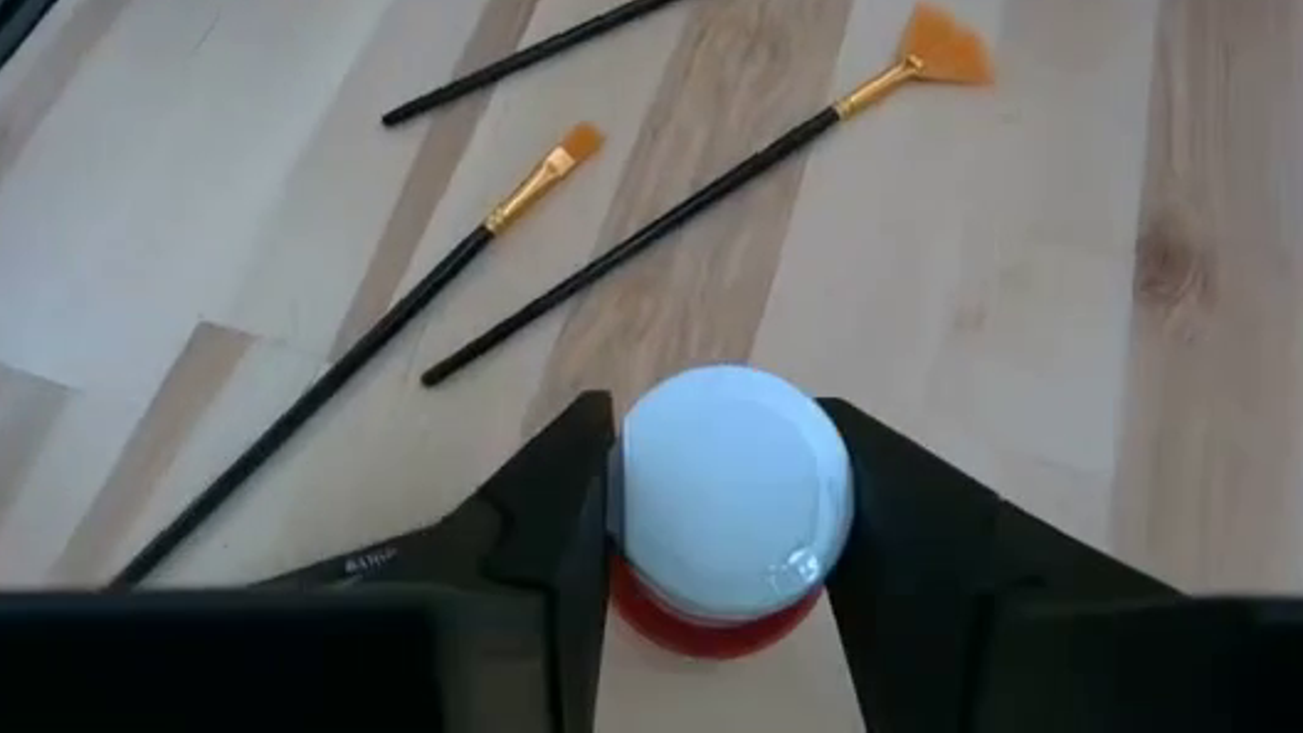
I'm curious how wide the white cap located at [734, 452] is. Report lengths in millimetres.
24 millimetres.
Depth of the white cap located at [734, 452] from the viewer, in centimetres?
8.6 centimetres.
